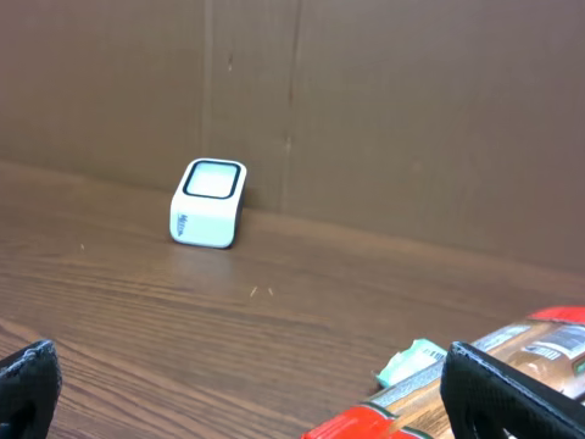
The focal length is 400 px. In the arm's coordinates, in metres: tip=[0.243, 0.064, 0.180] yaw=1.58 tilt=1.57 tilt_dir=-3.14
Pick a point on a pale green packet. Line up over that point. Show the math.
Pale green packet: pixel (424, 353)
Going straight down, the gripper lands: below the image
Error right in the image ≈ 0.166 m
Error up in the image ≈ 0.193 m
Image right, in the arm's axes = (cos(yaw), sin(yaw)) = (cos(1.58), sin(1.58)) = (-0.009, 1.000)
Image up, in the arm's axes = (-sin(yaw), cos(yaw)) = (-1.000, -0.009)
Move = error right × image right + error up × image up = 0.166 × (-0.009, 1.000) + 0.193 × (-1.000, -0.009) = (-0.194, 0.164) m
New position = tip + move = (0.243, 0.064) + (-0.194, 0.164) = (0.049, 0.228) m
Distance to move = √((-0.194)² + 0.164²) = 0.254 m
Lined up before the move (within 0.02 m)? 0.254 ≥ 0.02, so no
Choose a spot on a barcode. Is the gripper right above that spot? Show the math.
Barcode: pixel (573, 339)
Going straight down, the gripper lands: below the image
Error right in the image ≈ 0.244 m
Error up in the image ≈ 0.152 m
Image right, in the arm's axes = (cos(yaw), sin(yaw)) = (cos(1.58), sin(1.58)) = (-0.009, 1.000)
Image up, in the arm's axes = (-sin(yaw), cos(yaw)) = (-1.000, -0.009)
Move = error right × image right + error up × image up = 0.244 × (-0.009, 1.000) + 0.152 × (-1.000, -0.009) = (-0.154, 0.243) m
New position = tip + move = (0.243, 0.064) + (-0.154, 0.243) = (0.089, 0.307) m
Distance to move = √((-0.154)² + 0.243²) = 0.288 m
Lined up (within 0.02 m)? 0.288 ≥ 0.02, so no
